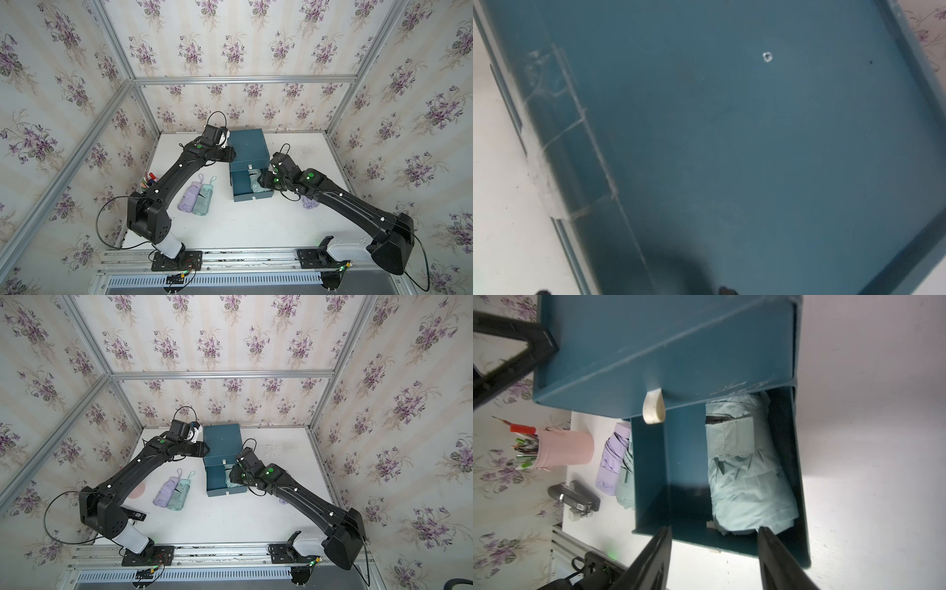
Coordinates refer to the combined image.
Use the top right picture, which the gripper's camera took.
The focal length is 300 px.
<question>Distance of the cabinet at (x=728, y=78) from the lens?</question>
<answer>The cabinet at (x=728, y=78) sits about 123 millimeters away.</answer>
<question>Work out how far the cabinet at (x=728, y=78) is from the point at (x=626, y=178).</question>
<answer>About 56 millimeters.</answer>
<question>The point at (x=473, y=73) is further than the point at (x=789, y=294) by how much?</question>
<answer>Around 135 millimeters, I think.</answer>
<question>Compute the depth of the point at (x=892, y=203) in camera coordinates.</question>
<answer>I'd say 155 millimeters.</answer>
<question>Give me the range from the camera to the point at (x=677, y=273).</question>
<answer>The point at (x=677, y=273) sits about 98 millimeters away.</answer>
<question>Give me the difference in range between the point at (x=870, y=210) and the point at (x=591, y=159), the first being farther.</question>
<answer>Looks like 63 millimeters.</answer>
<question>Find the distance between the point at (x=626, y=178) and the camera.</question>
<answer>Estimated at 94 millimeters.</answer>
